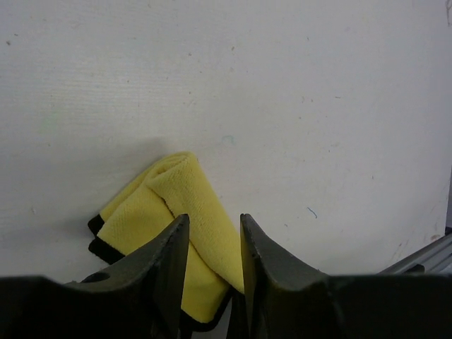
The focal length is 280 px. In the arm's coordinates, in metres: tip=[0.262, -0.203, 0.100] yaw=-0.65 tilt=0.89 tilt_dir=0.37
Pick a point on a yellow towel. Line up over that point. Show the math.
Yellow towel: at (173, 187)
Going straight down, the gripper lands at: (170, 196)
Error right in the picture: about 0.001 m
Error up in the picture: about 0.007 m
Picture right, in the arm's axes = (cos(yaw), sin(yaw)) = (cos(-0.65), sin(-0.65)) = (0.796, -0.605)
Picture up, in the arm's axes = (-sin(yaw), cos(yaw)) = (0.605, 0.796)
Move = error right * picture right + error up * picture up = 0.001 * (0.796, -0.605) + 0.007 * (0.605, 0.796) = (0.005, 0.005) m
Target = tip + move = (0.262, -0.203) + (0.005, 0.005) = (0.267, -0.198) m
Length of the move = sqrt(0.005^2 + 0.005^2) = 0.007 m
Already lined up (within 0.02 m)? 0.007 < 0.02, so yes
